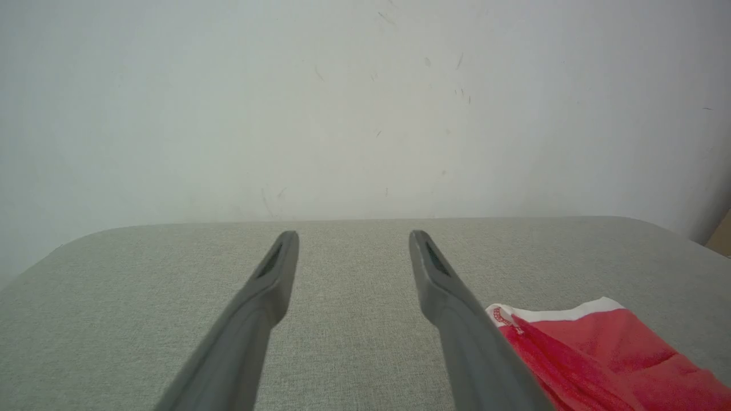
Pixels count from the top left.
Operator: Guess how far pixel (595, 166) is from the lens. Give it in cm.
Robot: ~68.6 centimeters.
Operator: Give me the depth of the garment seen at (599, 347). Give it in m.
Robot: ~0.234 meters.
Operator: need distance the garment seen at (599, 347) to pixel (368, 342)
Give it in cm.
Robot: ~20.2 centimeters.
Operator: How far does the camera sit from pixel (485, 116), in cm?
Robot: ~59.9 centimeters.
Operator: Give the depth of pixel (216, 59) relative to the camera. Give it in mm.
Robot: ~490 millimeters.
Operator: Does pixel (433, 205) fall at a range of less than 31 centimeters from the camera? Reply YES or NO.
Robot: NO.
